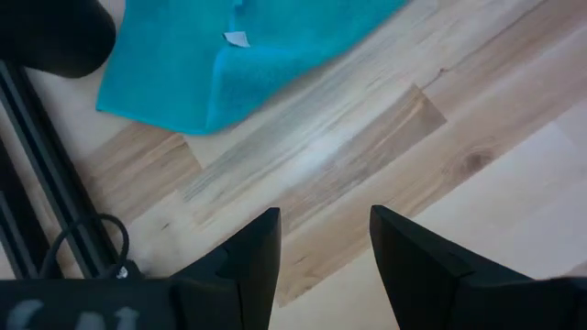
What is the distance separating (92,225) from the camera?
0.252m

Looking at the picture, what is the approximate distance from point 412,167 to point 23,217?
1.094 feet

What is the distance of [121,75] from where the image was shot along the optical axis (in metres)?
0.276

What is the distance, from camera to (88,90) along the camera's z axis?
28.6cm

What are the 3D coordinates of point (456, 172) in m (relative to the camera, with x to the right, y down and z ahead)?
(0.122, 0.004, 0.226)

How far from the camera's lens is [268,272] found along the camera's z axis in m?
0.082

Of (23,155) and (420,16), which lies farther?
(23,155)

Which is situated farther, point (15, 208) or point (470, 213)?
point (15, 208)

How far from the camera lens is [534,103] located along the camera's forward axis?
0.225 m

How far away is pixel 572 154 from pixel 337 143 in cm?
17.2

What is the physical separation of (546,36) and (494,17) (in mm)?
40

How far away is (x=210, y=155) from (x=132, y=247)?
105 mm

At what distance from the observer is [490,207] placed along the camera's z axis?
21.9 cm

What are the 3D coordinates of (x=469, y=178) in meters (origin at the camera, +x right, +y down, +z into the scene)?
(0.131, 0.008, 0.224)

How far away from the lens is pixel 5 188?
25.9 cm

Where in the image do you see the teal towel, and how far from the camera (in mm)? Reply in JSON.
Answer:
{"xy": [229, 55], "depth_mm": 229}

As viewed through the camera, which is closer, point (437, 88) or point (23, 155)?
point (437, 88)

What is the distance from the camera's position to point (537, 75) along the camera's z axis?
22.7 centimetres
